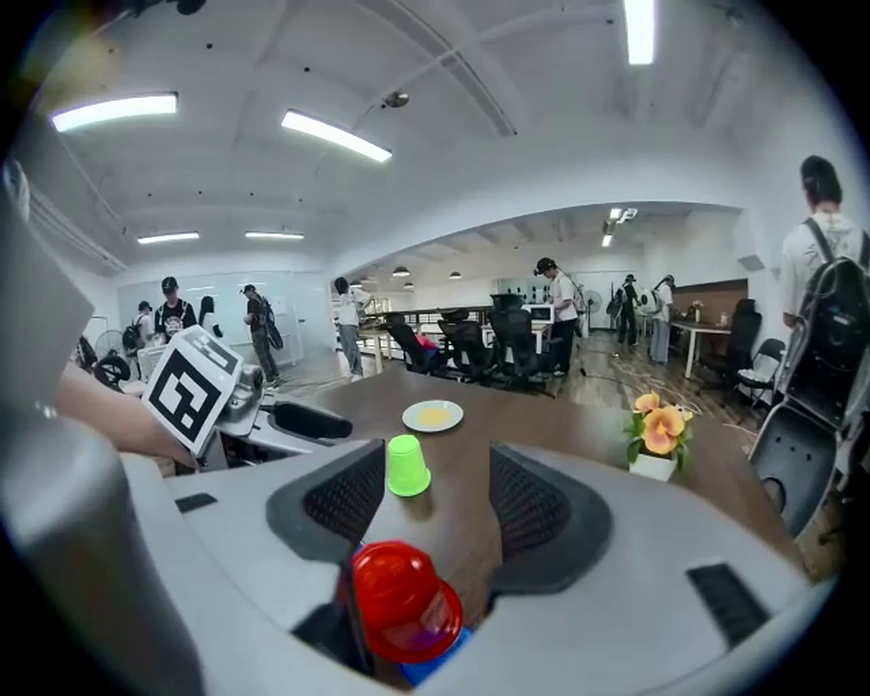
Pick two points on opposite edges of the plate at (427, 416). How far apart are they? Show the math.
Real size ≈ 15.4 cm
Opposite edges: (403, 415), (462, 415)
Size in pixels = 462 - 403 = 59 px
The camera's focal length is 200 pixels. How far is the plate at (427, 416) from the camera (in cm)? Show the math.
Distance from the camera = focal length · real size / size in pixels = 200 · 15.4 / 59 = 52.2 cm
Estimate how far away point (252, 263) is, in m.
3.687
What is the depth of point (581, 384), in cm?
226.3
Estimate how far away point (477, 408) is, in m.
0.548
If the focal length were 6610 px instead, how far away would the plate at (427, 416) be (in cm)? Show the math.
Distance from the camera = focal length · real size / size in pixels = 6610 · 15.4 / 59 = 1725.3 cm
